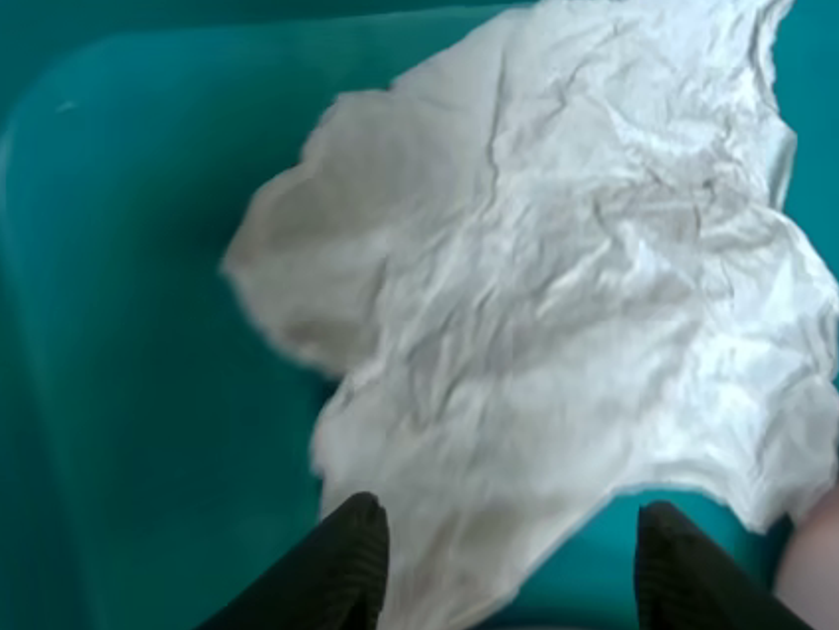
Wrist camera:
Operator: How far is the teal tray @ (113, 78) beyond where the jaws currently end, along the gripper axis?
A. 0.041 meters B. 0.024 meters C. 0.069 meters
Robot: C
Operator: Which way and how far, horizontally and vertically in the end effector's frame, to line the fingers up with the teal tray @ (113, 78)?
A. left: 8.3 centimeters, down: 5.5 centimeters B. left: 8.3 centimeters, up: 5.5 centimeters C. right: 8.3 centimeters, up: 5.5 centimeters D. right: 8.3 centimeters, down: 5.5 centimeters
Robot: B
